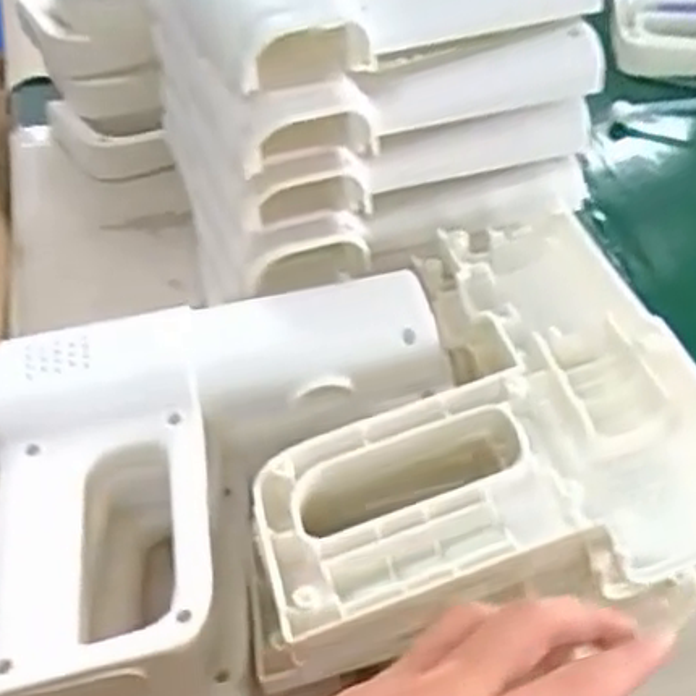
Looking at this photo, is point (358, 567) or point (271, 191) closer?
point (358, 567)

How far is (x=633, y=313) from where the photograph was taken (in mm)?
430

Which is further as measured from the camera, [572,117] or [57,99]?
[57,99]

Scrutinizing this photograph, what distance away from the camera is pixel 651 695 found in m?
0.380

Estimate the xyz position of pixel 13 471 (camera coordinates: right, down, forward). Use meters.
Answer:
(-0.138, 0.051, 0.420)

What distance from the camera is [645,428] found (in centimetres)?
40.3

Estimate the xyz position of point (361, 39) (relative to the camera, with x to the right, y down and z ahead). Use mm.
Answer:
(6, -134, 462)

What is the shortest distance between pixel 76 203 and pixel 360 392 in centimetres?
29.2

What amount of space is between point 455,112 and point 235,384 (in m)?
0.169

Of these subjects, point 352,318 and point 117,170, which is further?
point 117,170

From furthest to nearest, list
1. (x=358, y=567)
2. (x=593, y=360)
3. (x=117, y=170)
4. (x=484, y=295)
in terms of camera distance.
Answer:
(x=117, y=170) > (x=484, y=295) > (x=593, y=360) > (x=358, y=567)

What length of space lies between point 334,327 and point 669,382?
0.464 feet

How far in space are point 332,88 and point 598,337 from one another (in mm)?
158

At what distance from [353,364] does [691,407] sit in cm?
13.9

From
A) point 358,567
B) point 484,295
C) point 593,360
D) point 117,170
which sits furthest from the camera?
point 117,170

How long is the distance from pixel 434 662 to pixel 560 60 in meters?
0.312

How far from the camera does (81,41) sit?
651 mm

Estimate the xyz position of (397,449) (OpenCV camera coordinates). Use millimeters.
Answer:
(20, 40, 404)

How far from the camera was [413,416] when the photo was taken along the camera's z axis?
0.405 m

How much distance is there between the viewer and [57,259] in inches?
24.11

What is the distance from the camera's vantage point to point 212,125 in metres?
0.474

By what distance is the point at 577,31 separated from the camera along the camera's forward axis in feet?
1.627

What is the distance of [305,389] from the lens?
0.440m
